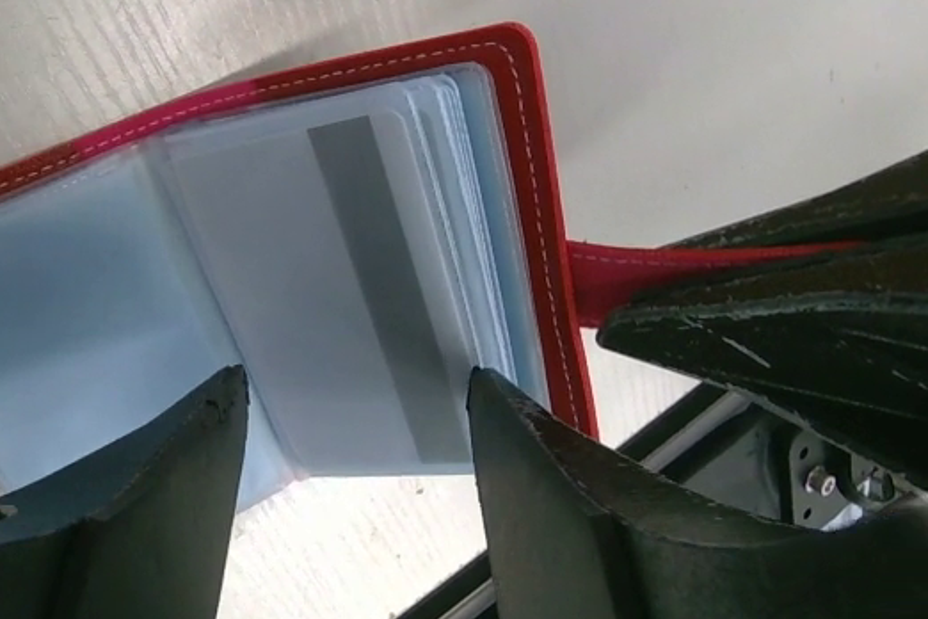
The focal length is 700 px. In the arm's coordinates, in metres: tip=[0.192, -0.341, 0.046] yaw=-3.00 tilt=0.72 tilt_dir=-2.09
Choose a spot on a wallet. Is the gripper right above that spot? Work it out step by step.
Wallet: at (336, 228)
Where the gripper would land: (333, 364)
Gap right in the picture ≈ -0.001 m
Gap up in the picture ≈ 0.034 m
Picture right, in the arm's axes = (cos(yaw), sin(yaw)) = (cos(-3.00), sin(-3.00)) = (-0.990, -0.141)
Picture up, in the arm's axes = (-sin(yaw), cos(yaw)) = (0.141, -0.990)
Move = gap right * picture right + gap up * picture up = -0.001 * (-0.990, -0.141) + 0.034 * (0.141, -0.990) = (0.006, -0.034) m
Goal = tip + move = (0.192, -0.341) + (0.006, -0.034) = (0.198, -0.375) m
Length of the move = sqrt(0.006^2 + (-0.034)^2) = 0.035 m
Lined up (within 0.02 m)? 0.035 >= 0.02, so no
